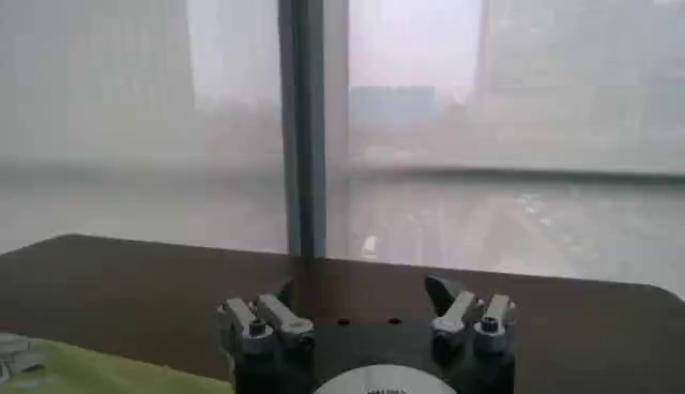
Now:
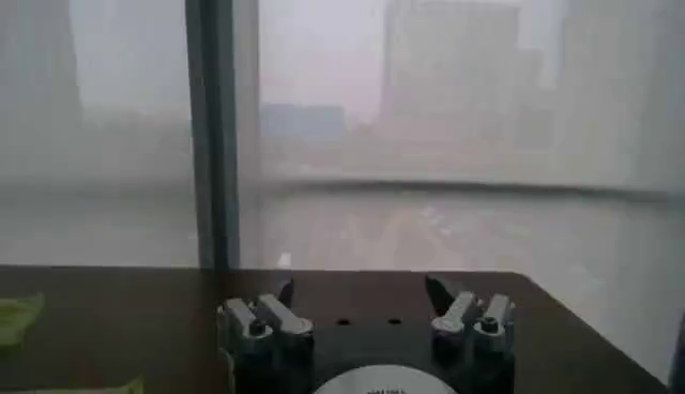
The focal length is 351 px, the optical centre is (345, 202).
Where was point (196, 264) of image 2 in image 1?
[284, 249]
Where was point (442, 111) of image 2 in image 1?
[550, 88]
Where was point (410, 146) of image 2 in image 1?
[509, 128]
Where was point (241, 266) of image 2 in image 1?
[326, 249]
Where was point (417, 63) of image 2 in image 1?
[523, 33]
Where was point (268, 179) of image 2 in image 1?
[354, 164]
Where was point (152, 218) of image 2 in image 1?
[246, 200]
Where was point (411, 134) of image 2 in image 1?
[511, 114]
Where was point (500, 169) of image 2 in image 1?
[622, 154]
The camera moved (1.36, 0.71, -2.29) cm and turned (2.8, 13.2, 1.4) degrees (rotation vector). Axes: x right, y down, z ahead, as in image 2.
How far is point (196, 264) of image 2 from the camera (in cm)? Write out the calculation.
Same point in image 1: (284, 249)
Lens distortion: small
With the camera's turn undone = (284, 249) rotated by (-2.8, -13.2, -1.4) degrees = (196, 273)
Shift in y = 273 − 264 = 9 px, too small to triangulate
Depth by eye ≈ 85.6 cm
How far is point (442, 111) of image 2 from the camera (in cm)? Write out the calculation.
Same point in image 1: (550, 88)
Lens distortion: small
With the camera's turn undone = (550, 88) rotated by (-2.8, -13.2, -1.4) degrees = (449, 113)
Shift in x = 449 − 442 = 7 px, too small to triangulate
Depth by eye ≈ 82.2 cm
